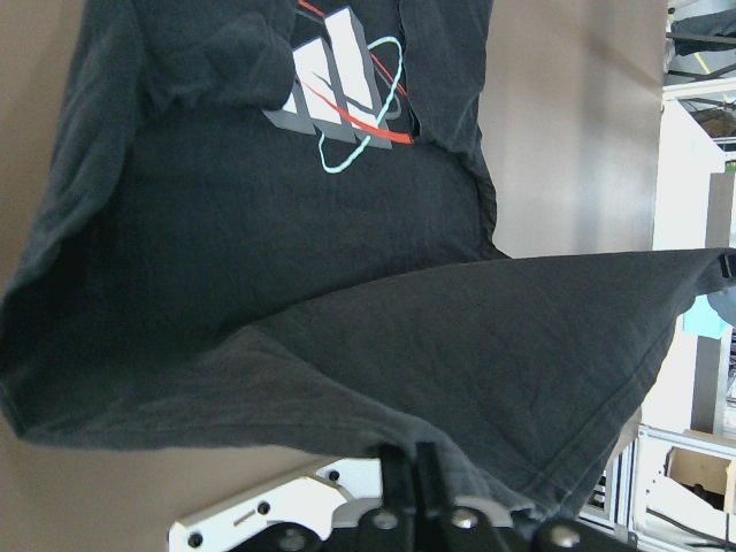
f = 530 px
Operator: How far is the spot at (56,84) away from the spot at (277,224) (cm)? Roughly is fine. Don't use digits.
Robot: Sixteen centimetres.
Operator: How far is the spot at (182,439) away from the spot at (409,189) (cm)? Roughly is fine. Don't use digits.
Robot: Thirty-seven centimetres.
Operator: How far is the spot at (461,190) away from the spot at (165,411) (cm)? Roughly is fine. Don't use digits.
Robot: Forty-five centimetres.
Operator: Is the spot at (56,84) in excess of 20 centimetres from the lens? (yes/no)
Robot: Yes.
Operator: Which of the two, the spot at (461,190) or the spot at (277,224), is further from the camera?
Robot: The spot at (461,190).
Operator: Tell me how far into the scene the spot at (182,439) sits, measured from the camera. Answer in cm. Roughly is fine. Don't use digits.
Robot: Twenty centimetres.
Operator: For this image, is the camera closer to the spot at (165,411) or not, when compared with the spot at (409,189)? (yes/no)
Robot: Yes.
